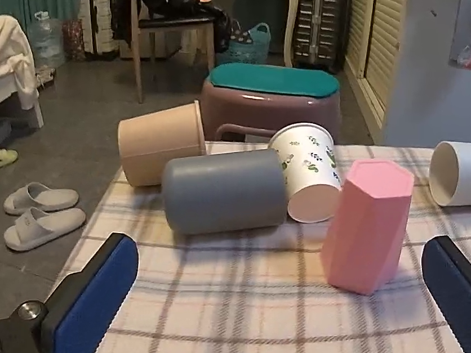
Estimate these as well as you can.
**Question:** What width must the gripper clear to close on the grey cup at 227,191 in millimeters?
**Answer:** 68 mm.

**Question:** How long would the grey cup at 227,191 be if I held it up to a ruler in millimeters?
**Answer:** 103 mm.

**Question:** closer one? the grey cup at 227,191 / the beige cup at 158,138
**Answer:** The grey cup.

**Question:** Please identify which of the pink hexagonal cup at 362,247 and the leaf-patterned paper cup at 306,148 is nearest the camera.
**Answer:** The pink hexagonal cup.

